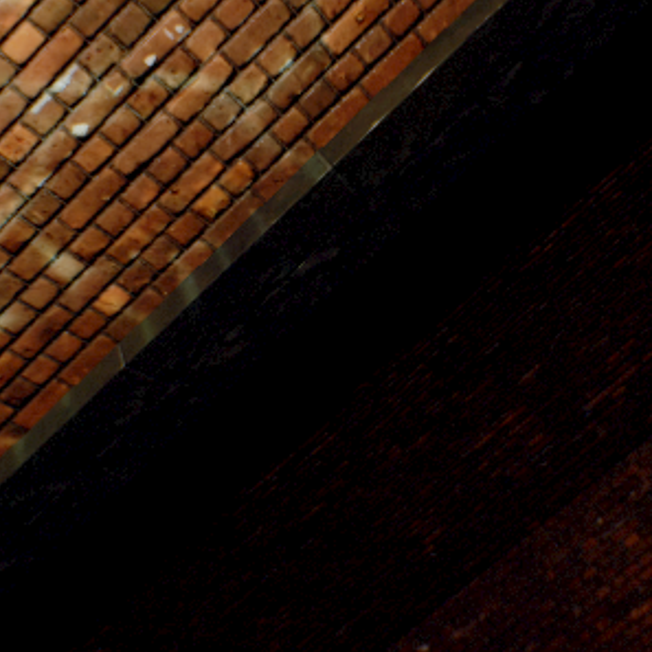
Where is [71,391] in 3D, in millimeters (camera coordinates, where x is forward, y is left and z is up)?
(3296, 1165, -287)

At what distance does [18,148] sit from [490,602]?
19.2 feet

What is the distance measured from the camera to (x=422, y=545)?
21.1 feet

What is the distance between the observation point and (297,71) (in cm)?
275

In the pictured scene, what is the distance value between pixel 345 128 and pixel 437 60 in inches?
18.4

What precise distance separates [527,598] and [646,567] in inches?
42.9

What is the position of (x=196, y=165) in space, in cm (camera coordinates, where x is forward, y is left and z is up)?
(286, 53, 67)

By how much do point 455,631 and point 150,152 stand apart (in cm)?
571

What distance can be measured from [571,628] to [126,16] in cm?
601

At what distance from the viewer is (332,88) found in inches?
111

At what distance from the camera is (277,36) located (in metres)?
2.66

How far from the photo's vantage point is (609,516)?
6397 millimetres

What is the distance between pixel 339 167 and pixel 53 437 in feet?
5.81

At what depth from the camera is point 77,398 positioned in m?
3.24

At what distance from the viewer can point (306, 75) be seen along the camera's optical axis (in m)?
2.77

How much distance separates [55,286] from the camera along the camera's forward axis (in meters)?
3.01

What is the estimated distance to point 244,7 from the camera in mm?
2571

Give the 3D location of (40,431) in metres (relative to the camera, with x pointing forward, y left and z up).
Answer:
(3.31, 1.30, -0.47)
